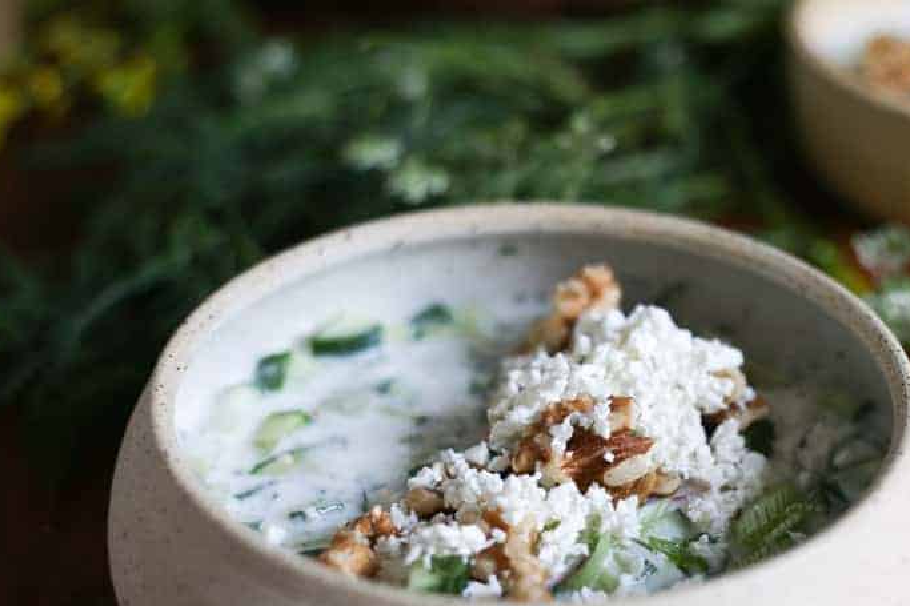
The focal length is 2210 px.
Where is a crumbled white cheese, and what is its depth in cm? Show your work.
Pixel: (568, 509)
Endpoints: (380, 553), (738, 376)
Apparent size = √((738 - 380)² + (553 - 376)²) = 399 px
Real size ≈ 8.0 cm
Depth = focal length · real size / apparent size = 2210 · 8.0 / 399 = 44.3 cm
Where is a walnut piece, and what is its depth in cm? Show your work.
Pixel: (576, 305)
Endpoints: (530, 348), (613, 271)
Apparent size = √((613 - 530)² + (348 - 271)²) = 113 px
Real size ≈ 2.4 cm
Depth = focal length · real size / apparent size = 2210 · 2.4 / 113 = 46.9 cm
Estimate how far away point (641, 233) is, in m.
0.489
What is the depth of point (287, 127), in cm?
60.7
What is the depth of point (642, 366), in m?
0.446
